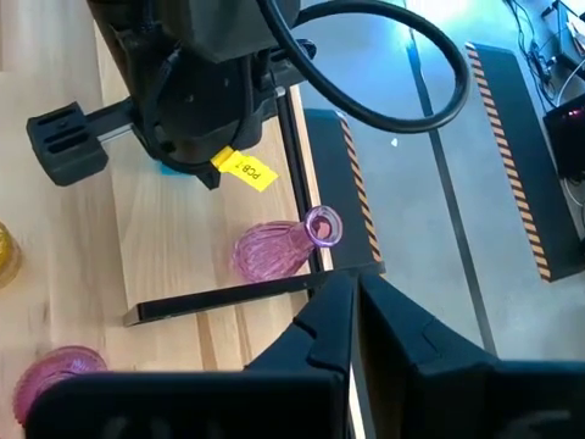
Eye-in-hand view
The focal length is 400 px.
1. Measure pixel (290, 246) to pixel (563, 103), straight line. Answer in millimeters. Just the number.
2985
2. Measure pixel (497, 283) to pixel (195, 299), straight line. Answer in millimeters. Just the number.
1953
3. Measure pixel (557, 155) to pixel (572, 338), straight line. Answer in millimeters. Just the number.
1130
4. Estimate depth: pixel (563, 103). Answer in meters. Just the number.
2.554
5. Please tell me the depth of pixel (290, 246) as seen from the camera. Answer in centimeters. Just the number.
35.1
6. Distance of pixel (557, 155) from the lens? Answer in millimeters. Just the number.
2401
